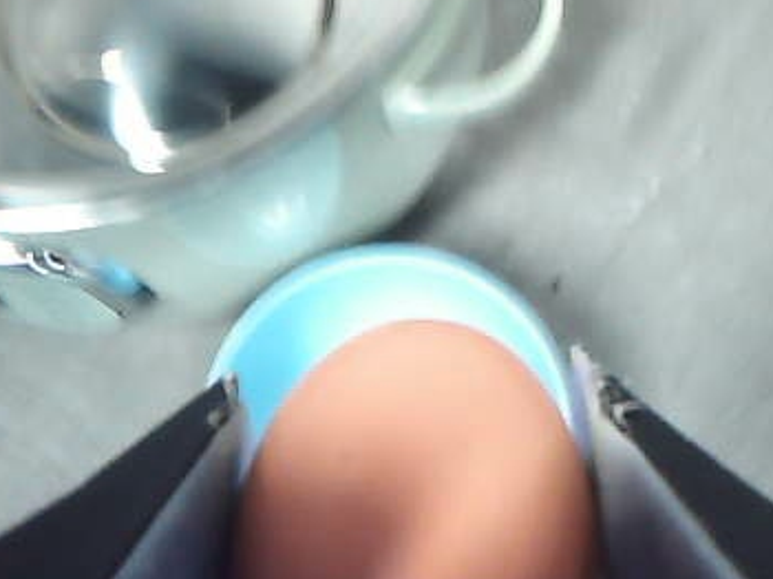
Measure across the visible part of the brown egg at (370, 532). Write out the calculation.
Actual size ≈ 4.0 cm
Endpoints: (237, 532), (595, 532)
Apparent size = 595 - 237 = 358 px
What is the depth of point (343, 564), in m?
0.097
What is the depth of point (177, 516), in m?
0.099
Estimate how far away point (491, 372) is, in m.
0.117
